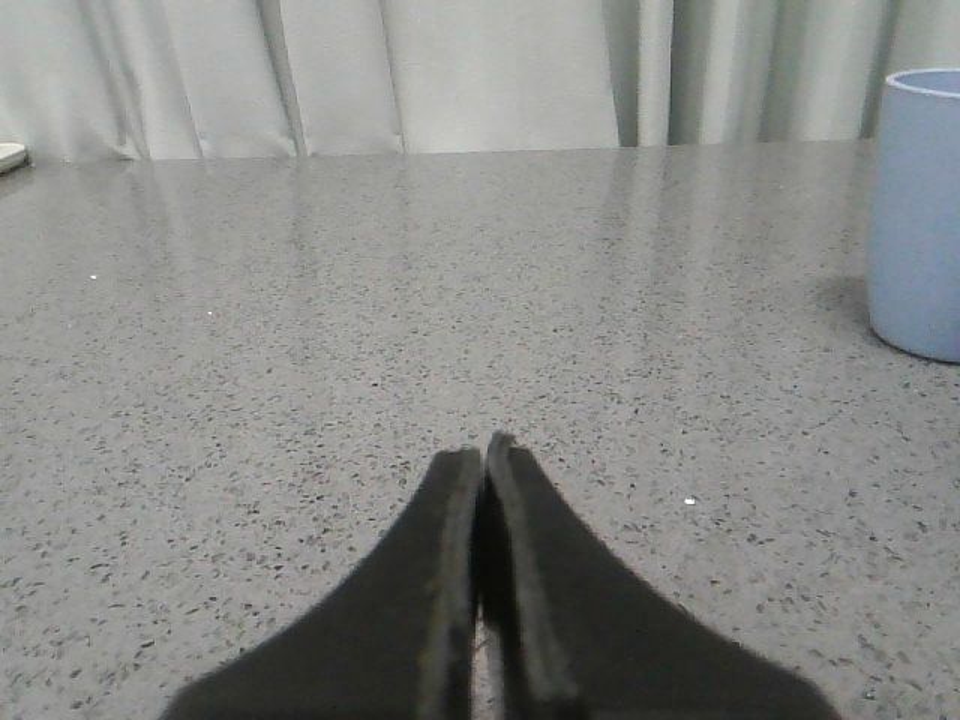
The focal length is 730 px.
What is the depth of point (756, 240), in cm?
43.4
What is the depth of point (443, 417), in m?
0.274
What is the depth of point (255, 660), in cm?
6.3
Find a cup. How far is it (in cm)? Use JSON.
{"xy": [917, 213], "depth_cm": 27.7}
